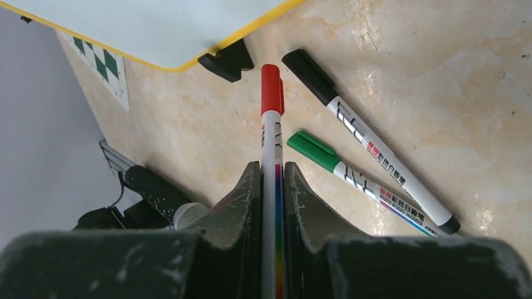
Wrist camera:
Prompt: Suppose the black clip and the black-capped marker @ (363, 140) switched positions. On which side of the black clip would the black-capped marker @ (363, 140) then be, left or right?
Response: left

Prompt: Does nudging the black clip on its right side, as the camera sees it, move it farther or closer, relative to the black-capped marker @ (363, 140)?
Response: farther

Prompt: If this photo were turned upside down, which would then appear lower in it: the black-capped marker @ (363, 140) or the black clip?
Response: the black clip

